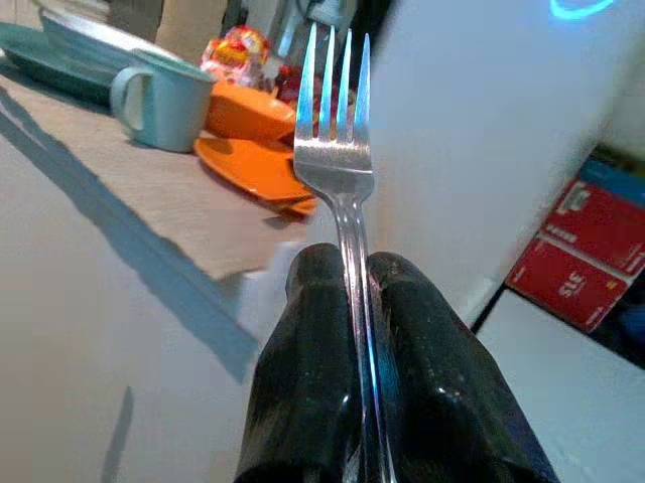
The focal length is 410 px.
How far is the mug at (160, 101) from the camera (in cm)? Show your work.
Physical span ≈ 9.2 cm
Edges: (111, 88), (206, 114)
Span in pixels = sqrt((206 - 111)^2 + (114 - 88)^2) = 98 px
Distance = focal length * physical span / span in pixels = 410 * 9.2 / 98 = 38.5 cm
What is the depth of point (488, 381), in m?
0.060
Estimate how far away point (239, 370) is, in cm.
28.1
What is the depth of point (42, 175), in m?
0.432
